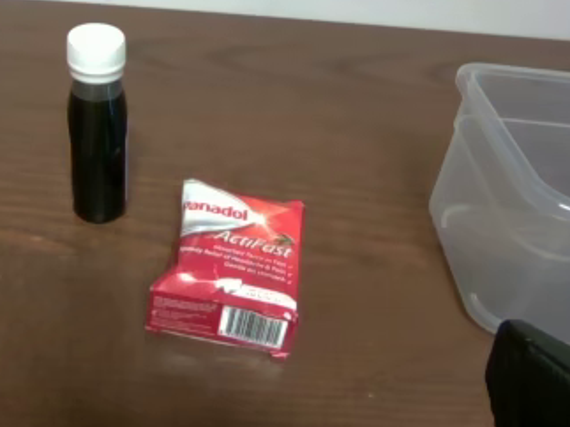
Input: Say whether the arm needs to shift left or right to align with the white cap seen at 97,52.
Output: left
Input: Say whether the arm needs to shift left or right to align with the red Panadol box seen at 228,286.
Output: right
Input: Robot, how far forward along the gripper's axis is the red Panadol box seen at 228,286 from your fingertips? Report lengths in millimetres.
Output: 141 mm
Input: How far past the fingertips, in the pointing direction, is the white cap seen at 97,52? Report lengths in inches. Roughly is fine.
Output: 8 in
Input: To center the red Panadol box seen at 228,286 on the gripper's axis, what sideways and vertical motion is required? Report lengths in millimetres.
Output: right 13 mm, then down 102 mm
